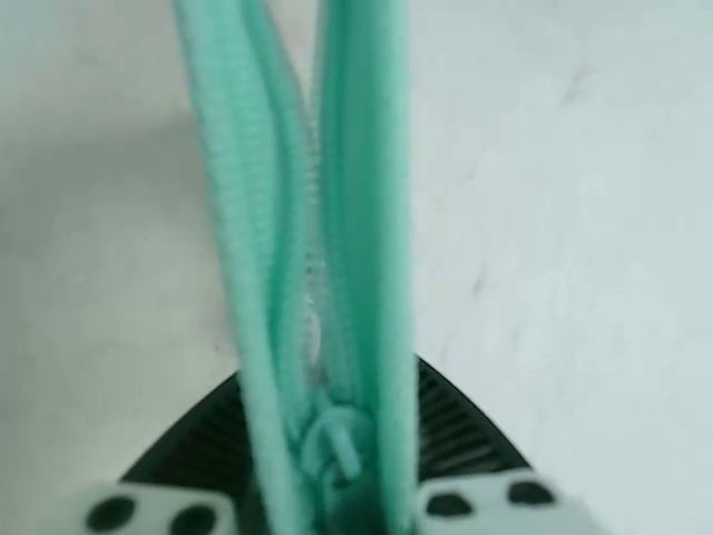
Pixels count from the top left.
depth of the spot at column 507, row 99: 0.241 m.
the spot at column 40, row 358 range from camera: 0.228 m.
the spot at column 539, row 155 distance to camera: 0.246 m.
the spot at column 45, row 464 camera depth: 0.233 m.
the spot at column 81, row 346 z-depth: 0.230 m.
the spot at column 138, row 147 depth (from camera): 0.225 m.
